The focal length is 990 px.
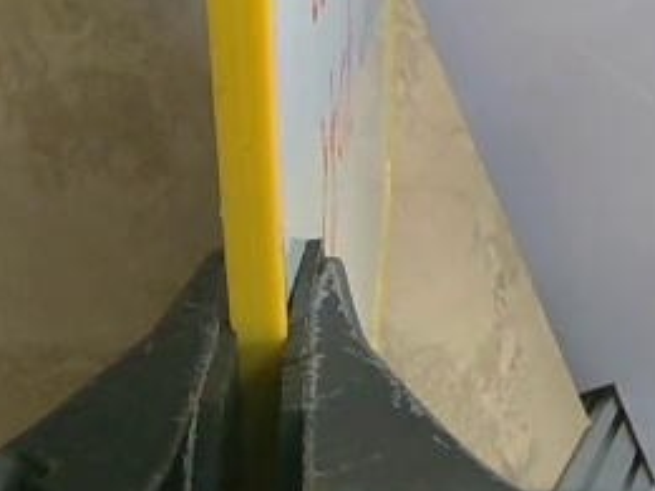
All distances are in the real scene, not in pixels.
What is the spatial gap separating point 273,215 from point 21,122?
206mm

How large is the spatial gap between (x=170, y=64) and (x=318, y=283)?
0.257 metres

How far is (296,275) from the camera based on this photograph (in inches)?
4.79

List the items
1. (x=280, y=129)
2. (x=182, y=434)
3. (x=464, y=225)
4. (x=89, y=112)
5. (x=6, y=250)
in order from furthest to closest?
(x=464, y=225) → (x=89, y=112) → (x=6, y=250) → (x=280, y=129) → (x=182, y=434)

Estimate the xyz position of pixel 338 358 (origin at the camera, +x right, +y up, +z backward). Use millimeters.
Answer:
(1, -11, -101)

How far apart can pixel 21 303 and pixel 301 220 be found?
16.4cm

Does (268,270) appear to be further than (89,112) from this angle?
No

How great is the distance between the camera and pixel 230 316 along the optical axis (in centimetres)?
10.9

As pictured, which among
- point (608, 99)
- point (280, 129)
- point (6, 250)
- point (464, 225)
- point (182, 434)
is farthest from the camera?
point (608, 99)

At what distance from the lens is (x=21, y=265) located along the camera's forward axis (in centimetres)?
27.2

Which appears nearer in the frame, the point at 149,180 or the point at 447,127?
the point at 149,180

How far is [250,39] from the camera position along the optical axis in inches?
3.73

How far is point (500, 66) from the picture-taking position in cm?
65.7

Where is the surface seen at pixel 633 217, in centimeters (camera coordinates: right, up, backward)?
(19.9, 1.9, -64.3)

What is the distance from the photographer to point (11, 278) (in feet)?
0.875

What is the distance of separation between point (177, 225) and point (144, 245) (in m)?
0.020

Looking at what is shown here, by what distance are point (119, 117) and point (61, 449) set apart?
26.2cm

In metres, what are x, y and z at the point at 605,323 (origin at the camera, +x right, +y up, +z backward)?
(0.186, -0.051, -0.666)

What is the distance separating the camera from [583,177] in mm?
651

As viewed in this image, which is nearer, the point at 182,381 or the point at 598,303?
the point at 182,381

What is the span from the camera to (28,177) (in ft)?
0.931

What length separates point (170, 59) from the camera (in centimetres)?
36.6

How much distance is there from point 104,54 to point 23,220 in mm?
81
